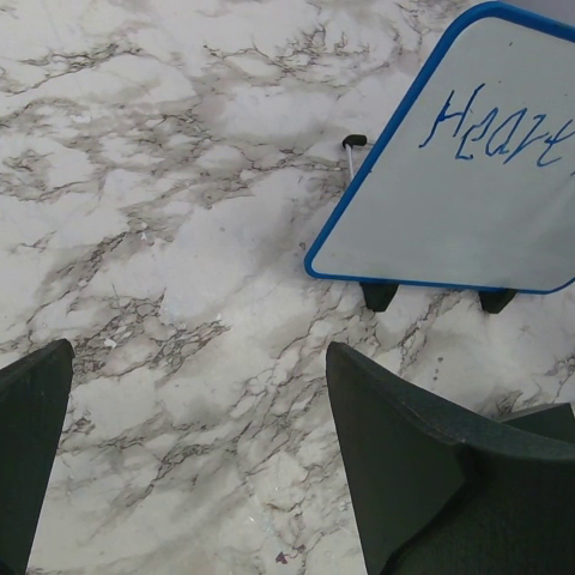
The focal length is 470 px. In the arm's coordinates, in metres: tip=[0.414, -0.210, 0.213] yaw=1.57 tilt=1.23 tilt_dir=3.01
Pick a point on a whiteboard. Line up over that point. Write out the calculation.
Whiteboard: at (474, 191)
Spot straight below the gripper: (113, 407)
Offset right in the image ≈ 0.228 m
Offset up in the image ≈ 0.149 m
Image right, in the arm's axes = (cos(yaw), sin(yaw)) = (cos(1.57), sin(1.57)) = (0.001, 1.000)
Image up, in the arm's axes = (-sin(yaw), cos(yaw)) = (-1.000, 0.001)
Move = offset right × image right + offset up × image up = 0.228 × (0.001, 1.000) + 0.149 × (-1.000, 0.001) = (-0.149, 0.228) m
New position = tip + move = (0.414, -0.210) + (-0.149, 0.228) = (0.265, 0.018) m
Distance to move = √((-0.149)² + 0.228²) = 0.272 m
Lined up already (within 0.02 m)? 0.272 ≥ 0.02, so no
